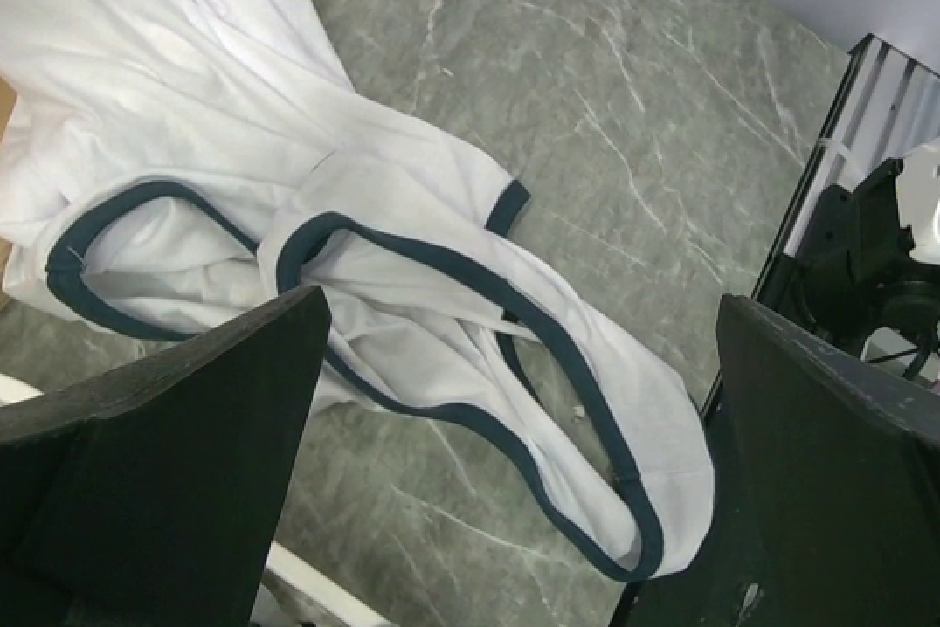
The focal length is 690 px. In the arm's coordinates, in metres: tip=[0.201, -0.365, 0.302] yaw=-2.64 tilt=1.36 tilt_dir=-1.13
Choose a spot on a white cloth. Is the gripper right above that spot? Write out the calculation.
White cloth: pixel (194, 165)
Going straight down, the gripper lands at: (412, 473)
Gap right in the picture ≈ -0.146 m
Gap up in the picture ≈ 0.160 m
Picture right, in the arm's axes = (cos(yaw), sin(yaw)) = (cos(-2.64), sin(-2.64)) = (-0.877, -0.481)
Picture up, in the arm's axes = (-sin(yaw), cos(yaw)) = (0.481, -0.877)
Move = gap right * picture right + gap up * picture up = -0.146 * (-0.877, -0.481) + 0.160 * (0.481, -0.877) = (0.205, -0.070) m
Target = tip + move = (0.201, -0.365) + (0.205, -0.070) = (0.406, -0.435) m
Distance to move = sqrt(0.205^2 + (-0.070)^2) = 0.217 m
Lined up (within 0.02 m)? 0.217 >= 0.02, so no
